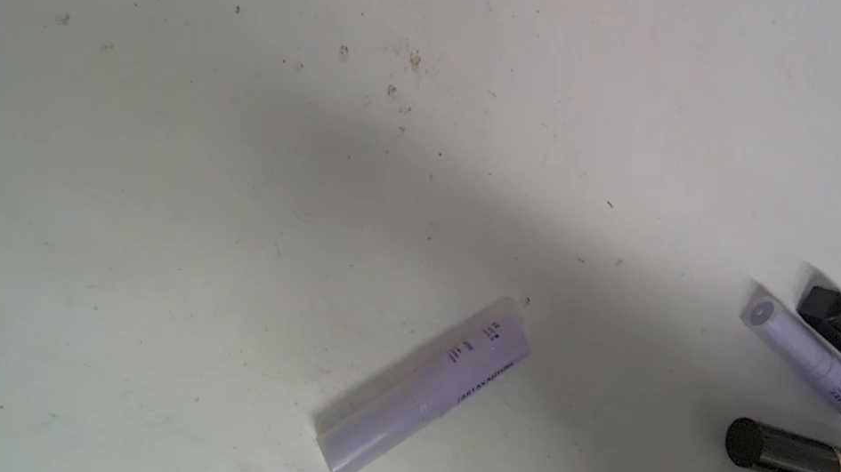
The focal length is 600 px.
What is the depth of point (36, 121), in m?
0.187
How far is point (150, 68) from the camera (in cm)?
19.9
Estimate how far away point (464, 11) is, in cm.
23.7
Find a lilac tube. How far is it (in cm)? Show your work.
Position in the image: (475, 360)
Opposite edges: (327, 462), (520, 328)
Size in pixels = sqrt((520 - 327)**2 + (462 - 328)**2) = 235 px
True size ~ 8.0 cm
Distance = focal length * true size / size in pixels = 600 * 8.0 / 235 = 20.4 cm
